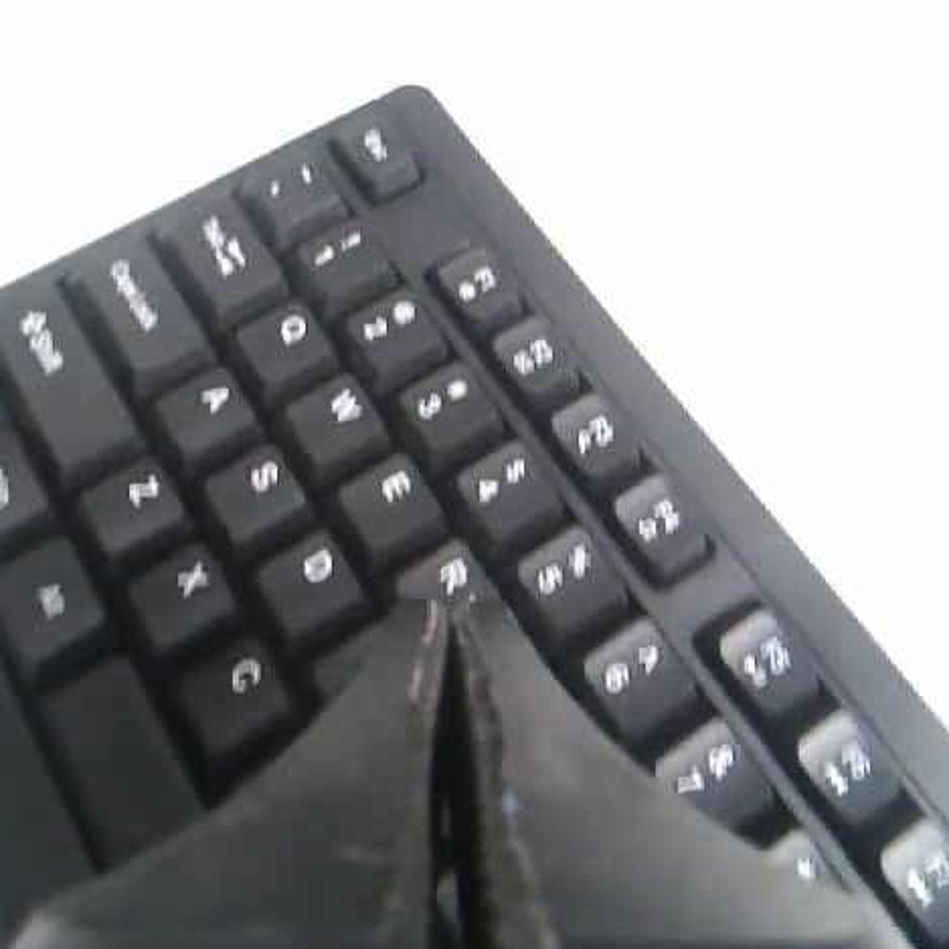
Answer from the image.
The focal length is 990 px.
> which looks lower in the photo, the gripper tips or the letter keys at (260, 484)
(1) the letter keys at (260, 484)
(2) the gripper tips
(2)
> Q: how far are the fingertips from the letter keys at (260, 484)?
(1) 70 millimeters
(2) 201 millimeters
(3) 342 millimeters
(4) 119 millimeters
(1)
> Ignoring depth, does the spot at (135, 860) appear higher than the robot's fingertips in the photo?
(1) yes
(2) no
(2)
